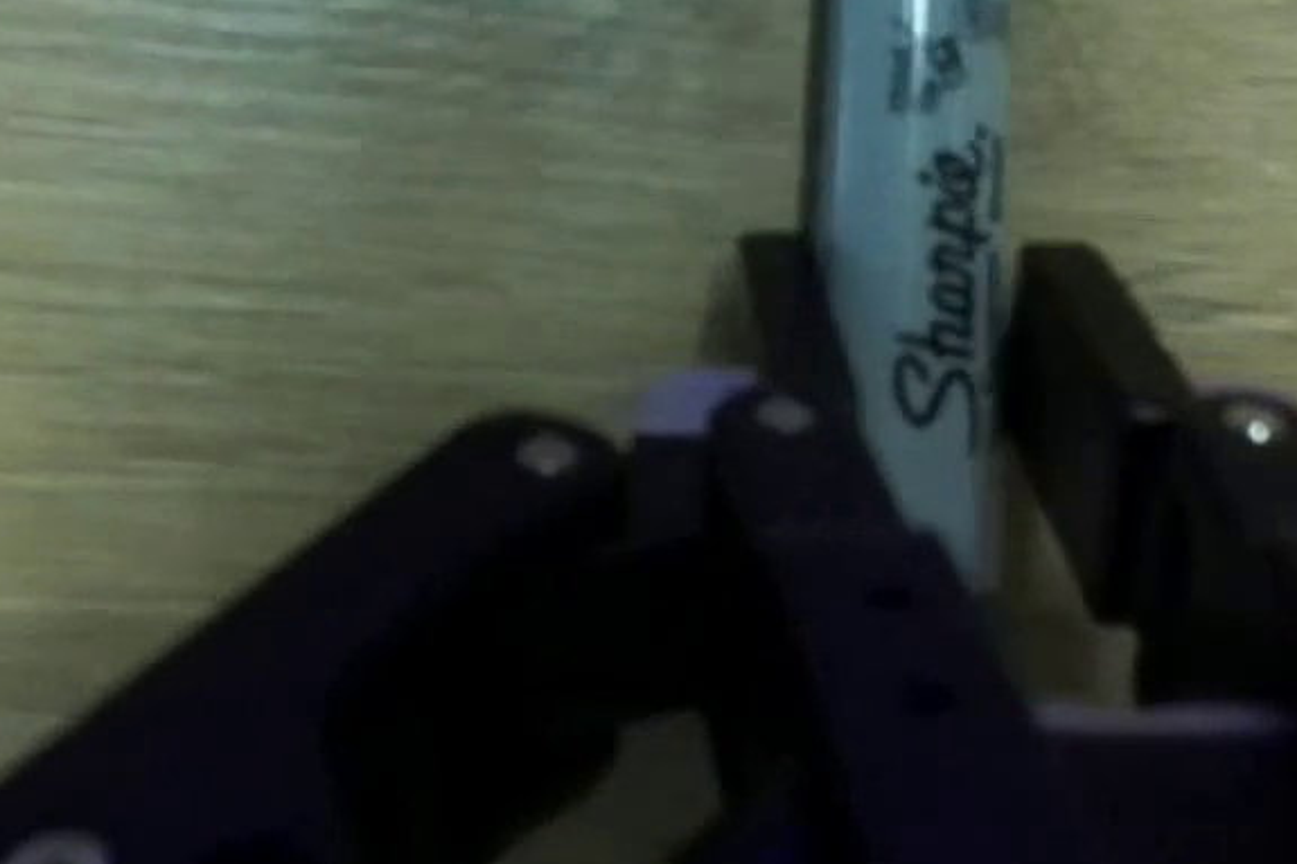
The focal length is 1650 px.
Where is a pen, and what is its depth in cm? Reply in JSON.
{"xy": [916, 37], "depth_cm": 16.7}
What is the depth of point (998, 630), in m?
0.19
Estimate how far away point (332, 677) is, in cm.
9.5
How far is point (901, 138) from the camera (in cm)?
16.6
